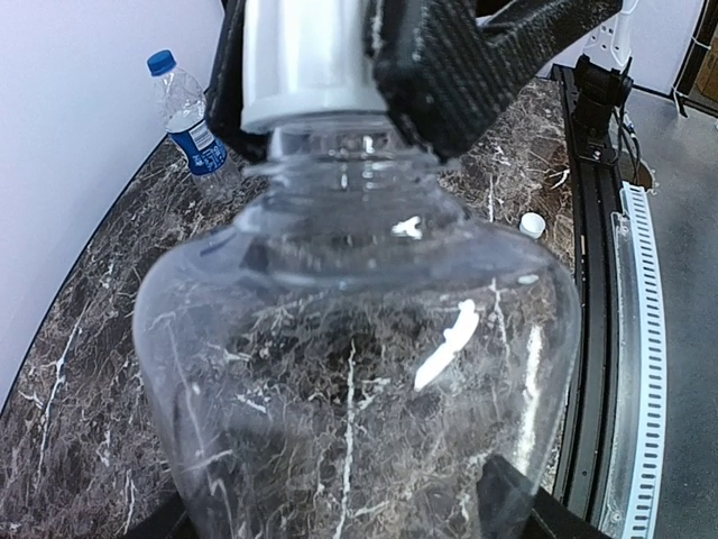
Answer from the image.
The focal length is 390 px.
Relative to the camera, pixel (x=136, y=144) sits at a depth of 62.2 cm.
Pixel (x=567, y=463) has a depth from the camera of 29.7 cm.
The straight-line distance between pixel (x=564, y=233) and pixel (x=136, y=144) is 72.5 cm.
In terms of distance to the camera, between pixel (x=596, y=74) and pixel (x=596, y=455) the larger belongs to pixel (x=596, y=74).
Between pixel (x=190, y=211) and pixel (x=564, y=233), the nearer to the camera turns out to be pixel (x=564, y=233).
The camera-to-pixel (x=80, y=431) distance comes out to 36.9 cm.
